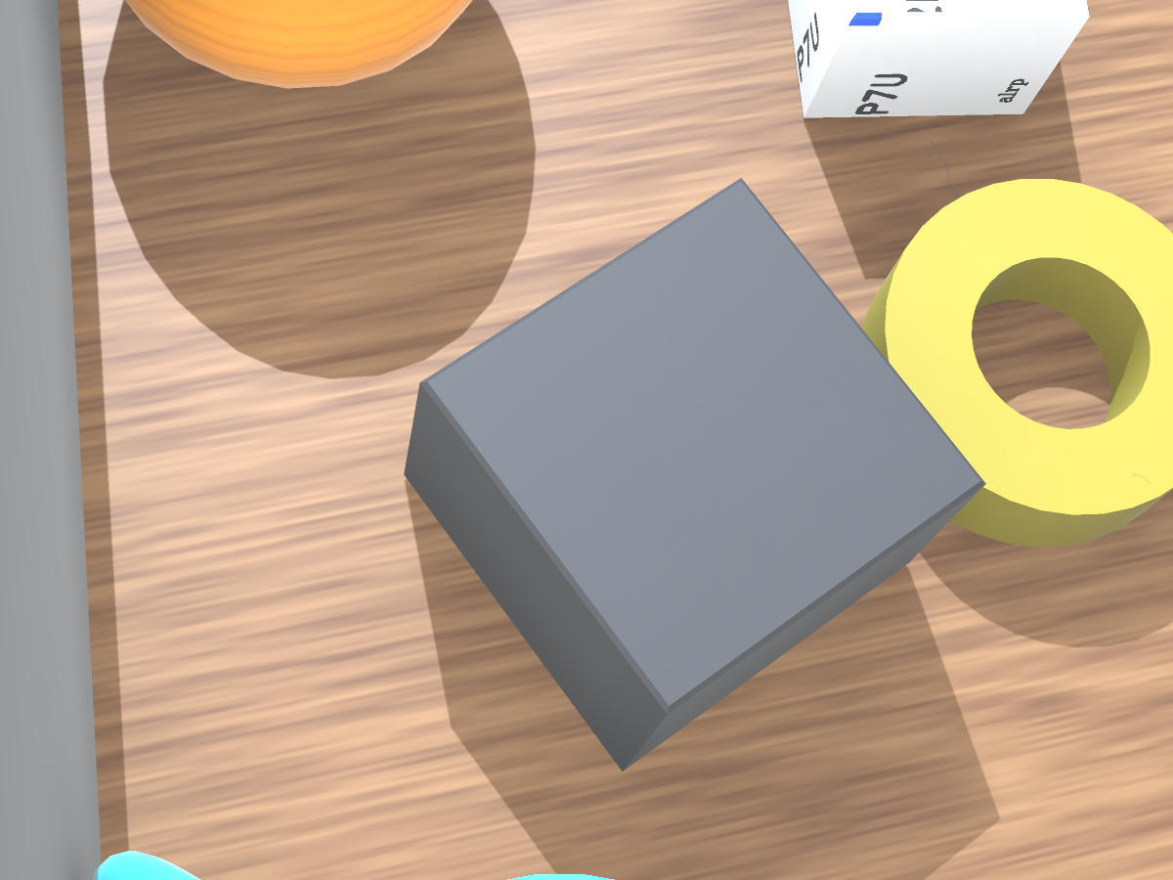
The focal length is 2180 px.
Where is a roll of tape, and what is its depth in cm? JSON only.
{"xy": [1071, 275], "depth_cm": 38.7}
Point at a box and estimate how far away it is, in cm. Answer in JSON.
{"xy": [681, 469], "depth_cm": 33.0}
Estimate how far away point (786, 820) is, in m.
0.361
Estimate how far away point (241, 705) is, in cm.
35.5
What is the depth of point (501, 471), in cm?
32.6
